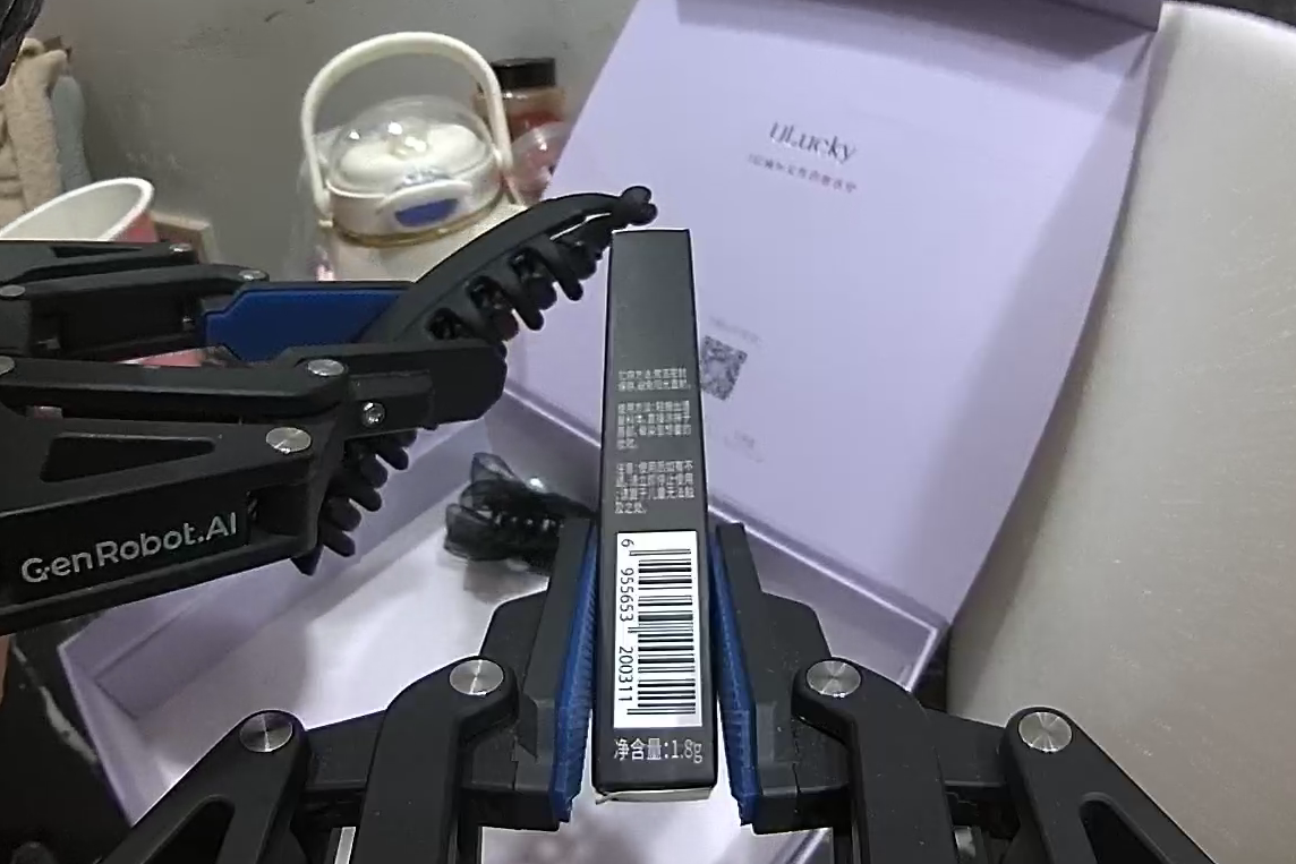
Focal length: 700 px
I need the width of the slim black barcode carton. (in mm) Format: JSON -> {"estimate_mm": 17}
Estimate the real-world distance between the lilac box @ (879, 74) and the slim black barcode carton @ (653, 717). (in mm) Format: JSON -> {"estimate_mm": 227}
